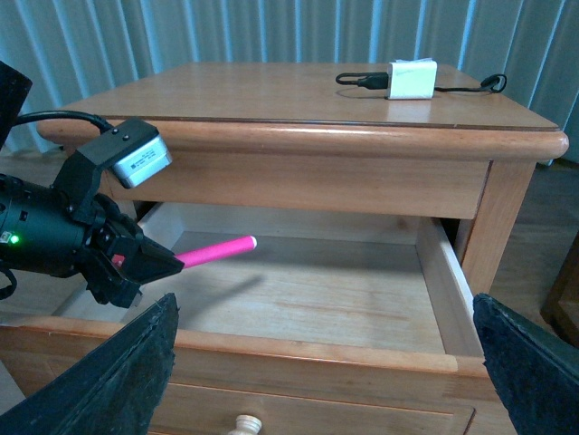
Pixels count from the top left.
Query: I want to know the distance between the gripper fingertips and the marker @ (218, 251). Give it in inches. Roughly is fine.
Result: about 9 in
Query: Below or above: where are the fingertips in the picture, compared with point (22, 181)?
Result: below
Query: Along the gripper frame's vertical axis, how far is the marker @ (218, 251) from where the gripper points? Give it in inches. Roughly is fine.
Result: down 5 in
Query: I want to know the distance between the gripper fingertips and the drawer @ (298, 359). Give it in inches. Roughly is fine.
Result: about 5 in
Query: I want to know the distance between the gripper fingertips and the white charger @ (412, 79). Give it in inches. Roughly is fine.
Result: about 13 in
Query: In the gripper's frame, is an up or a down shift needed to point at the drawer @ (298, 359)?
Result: down
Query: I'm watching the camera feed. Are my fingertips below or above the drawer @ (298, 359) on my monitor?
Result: above
